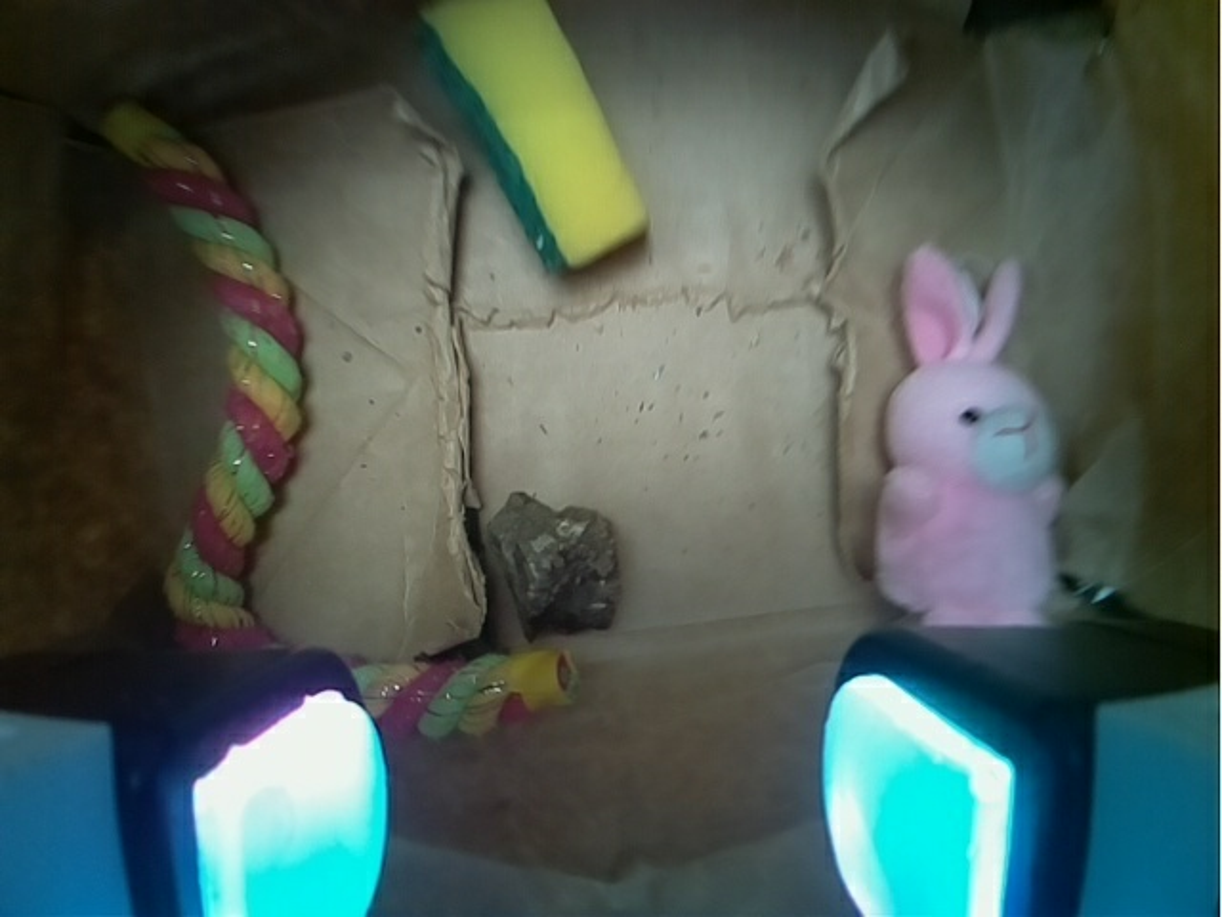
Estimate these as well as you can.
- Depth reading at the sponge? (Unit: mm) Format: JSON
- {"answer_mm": 135}
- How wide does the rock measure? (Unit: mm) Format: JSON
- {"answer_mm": 32}
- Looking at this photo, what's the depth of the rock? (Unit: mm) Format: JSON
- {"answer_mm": 161}
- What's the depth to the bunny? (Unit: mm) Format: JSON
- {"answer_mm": 141}
